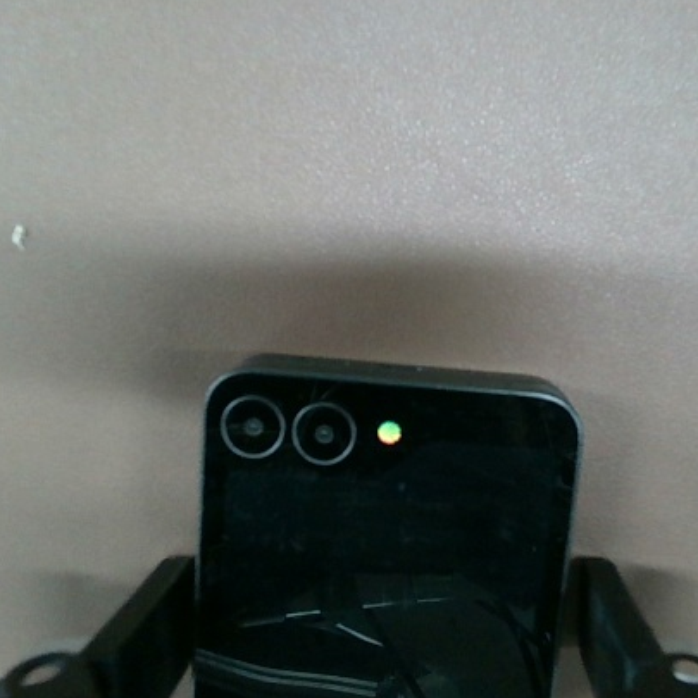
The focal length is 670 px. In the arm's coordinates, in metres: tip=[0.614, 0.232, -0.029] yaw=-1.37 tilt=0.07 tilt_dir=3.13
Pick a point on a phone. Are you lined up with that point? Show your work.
Phone: at (385, 519)
Where the gripper would land: (389, 577)
Error right in the image ≈ 0.003 m
Error up in the image ≈ 0.031 m
Image right, in the arm's axes = (cos(yaw), sin(yaw)) = (cos(-1.37), sin(-1.37)) = (0.199, -0.980)
Image up, in the arm's axes = (-sin(yaw), cos(yaw)) = (0.980, 0.199)
Move = error right · image right + error up · image up = 0.003 · (0.199, -0.980) + 0.031 · (0.980, 0.199) = (0.031, 0.003) m
Goal = tip + move = (0.614, 0.232) + (0.031, 0.003) = (0.645, 0.235) m
Distance to move = √(0.031² + 0.003²) = 0.031 m
Lined up (within 0.02 m)? 0.031 ≥ 0.02, so no
